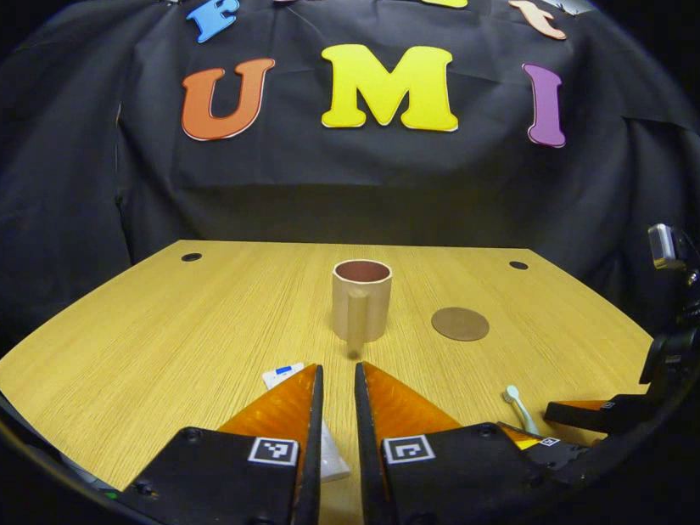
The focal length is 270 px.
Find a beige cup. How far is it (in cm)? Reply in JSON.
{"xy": [362, 274], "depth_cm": 34.4}
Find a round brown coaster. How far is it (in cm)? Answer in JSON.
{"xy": [461, 324], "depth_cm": 33.9}
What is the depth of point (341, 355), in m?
0.292
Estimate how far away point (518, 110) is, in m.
0.503
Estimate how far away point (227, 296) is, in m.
0.409
